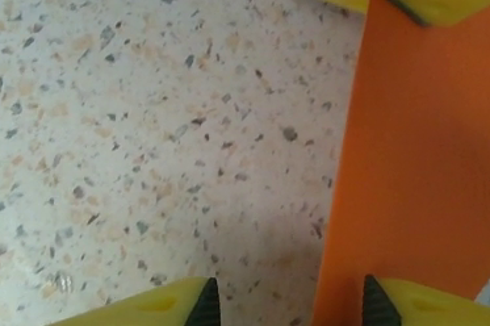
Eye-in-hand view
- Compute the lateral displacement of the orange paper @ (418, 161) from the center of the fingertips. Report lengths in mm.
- right by 27 mm
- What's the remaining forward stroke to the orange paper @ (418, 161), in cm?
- approx. 2.5 cm
